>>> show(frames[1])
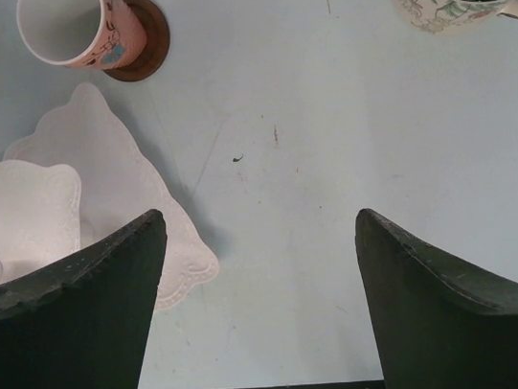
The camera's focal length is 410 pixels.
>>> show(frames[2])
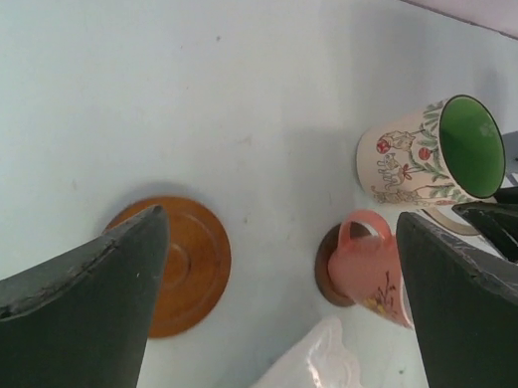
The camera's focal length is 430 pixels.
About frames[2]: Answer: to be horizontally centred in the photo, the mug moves left.
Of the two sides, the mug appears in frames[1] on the left.
